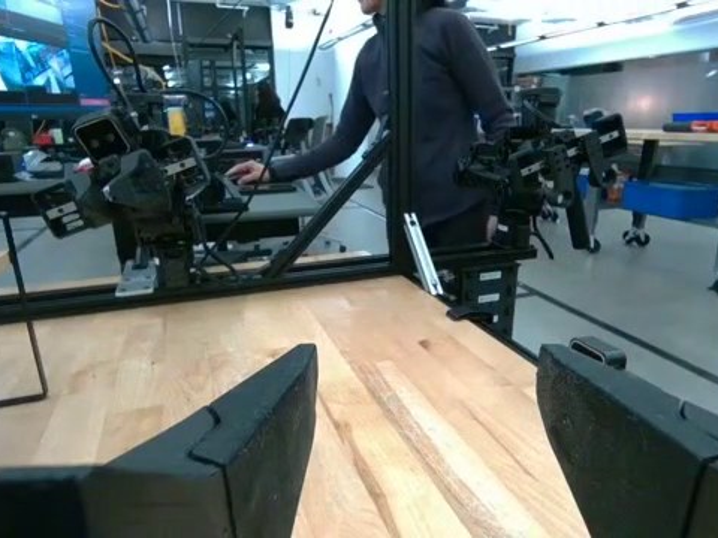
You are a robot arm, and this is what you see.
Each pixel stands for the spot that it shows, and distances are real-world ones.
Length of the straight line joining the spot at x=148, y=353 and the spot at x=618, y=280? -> 3.26 m
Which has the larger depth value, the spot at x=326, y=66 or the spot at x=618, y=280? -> the spot at x=326, y=66
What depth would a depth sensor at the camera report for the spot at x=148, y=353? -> 0.57 m
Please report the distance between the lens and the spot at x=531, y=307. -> 2.81 m
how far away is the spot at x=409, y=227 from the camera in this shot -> 0.80 m
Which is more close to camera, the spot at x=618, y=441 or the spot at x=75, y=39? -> the spot at x=618, y=441
